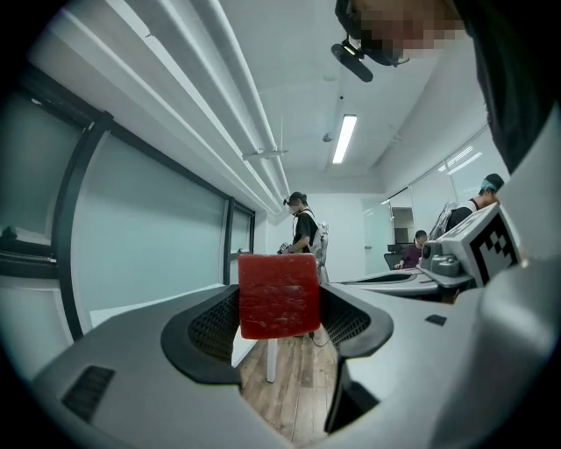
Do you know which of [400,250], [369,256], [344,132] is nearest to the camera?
[344,132]

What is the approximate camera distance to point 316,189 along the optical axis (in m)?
3.317

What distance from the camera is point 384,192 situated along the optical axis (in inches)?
120.00

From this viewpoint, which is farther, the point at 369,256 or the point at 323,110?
the point at 369,256

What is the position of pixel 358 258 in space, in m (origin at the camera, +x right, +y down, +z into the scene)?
(1.874, 0.837, 2.890)

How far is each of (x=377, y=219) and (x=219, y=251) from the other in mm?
3587

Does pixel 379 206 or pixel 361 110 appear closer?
pixel 361 110

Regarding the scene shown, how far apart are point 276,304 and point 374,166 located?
14.274 feet

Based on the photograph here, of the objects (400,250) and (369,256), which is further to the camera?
(369,256)

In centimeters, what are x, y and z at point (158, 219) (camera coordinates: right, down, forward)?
(-93.8, -3.1, 80.4)

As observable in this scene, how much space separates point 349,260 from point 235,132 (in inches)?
128.56

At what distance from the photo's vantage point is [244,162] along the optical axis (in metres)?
1.342

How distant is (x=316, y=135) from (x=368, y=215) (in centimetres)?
230.2

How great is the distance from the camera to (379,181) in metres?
3.110

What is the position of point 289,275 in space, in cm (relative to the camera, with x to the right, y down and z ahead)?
(0.7, 4.3, 10.4)

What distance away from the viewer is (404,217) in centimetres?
280.6

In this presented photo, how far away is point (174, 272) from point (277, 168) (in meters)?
1.437

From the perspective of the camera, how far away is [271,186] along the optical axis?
1.874m

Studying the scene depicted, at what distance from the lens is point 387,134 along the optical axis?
1902mm

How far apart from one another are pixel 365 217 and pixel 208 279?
11.506 ft

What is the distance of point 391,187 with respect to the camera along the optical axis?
8.994ft

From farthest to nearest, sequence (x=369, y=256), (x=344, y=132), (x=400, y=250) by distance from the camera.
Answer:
(x=369, y=256), (x=400, y=250), (x=344, y=132)

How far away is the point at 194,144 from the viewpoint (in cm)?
76.1
